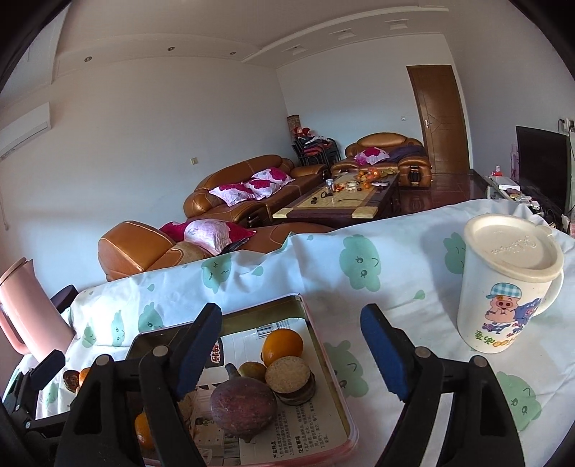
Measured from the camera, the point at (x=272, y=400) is 12.5 cm away.
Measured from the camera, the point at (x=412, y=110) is 291.8 cm away.
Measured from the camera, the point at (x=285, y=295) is 21.0 cm away.
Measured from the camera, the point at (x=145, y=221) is 209.0 cm away.
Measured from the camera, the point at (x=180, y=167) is 238.9 cm away.
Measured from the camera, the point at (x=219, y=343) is 21.7 cm away.
